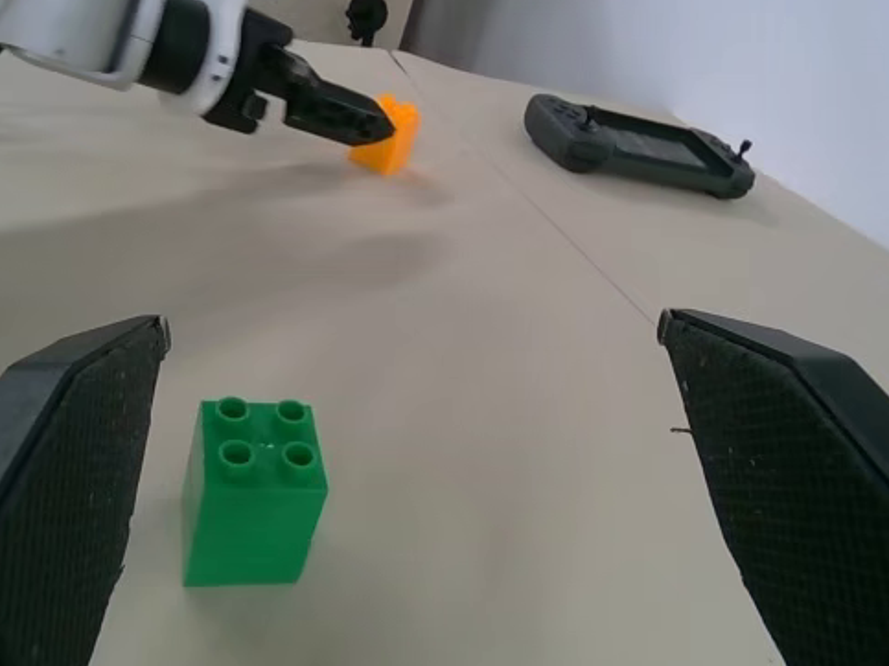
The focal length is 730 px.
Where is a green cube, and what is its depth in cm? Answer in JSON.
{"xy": [253, 490], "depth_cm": 17.8}
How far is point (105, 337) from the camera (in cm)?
8.5
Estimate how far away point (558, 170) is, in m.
0.584
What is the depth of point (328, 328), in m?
0.307
